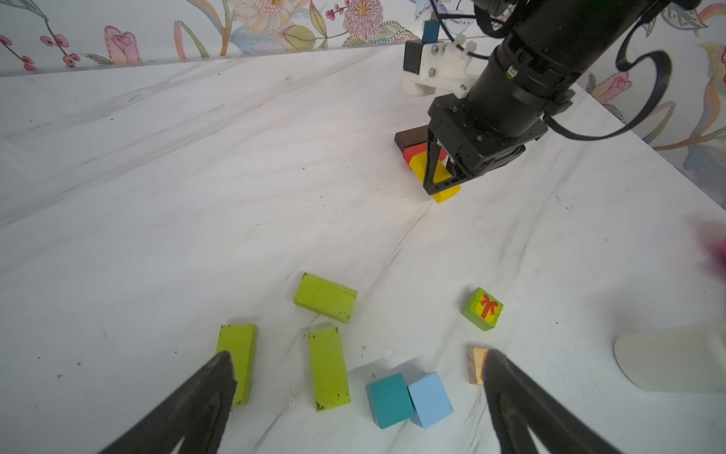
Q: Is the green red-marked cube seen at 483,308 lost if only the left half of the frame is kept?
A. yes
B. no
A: A
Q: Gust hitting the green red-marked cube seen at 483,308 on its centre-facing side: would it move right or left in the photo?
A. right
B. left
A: A
